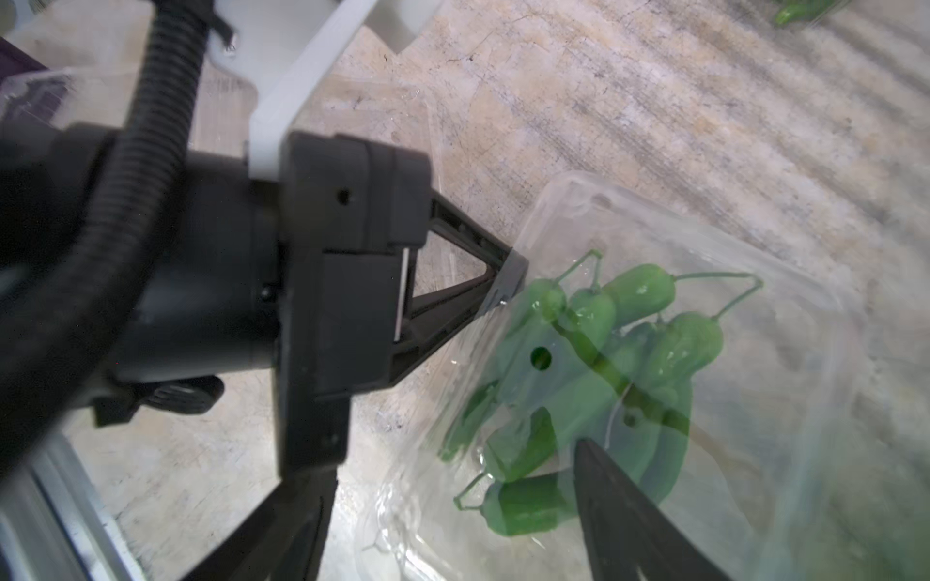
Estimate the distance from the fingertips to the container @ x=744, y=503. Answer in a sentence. The straight-line distance between the gripper tips and the container @ x=744, y=503 is 20.1 centimeters.
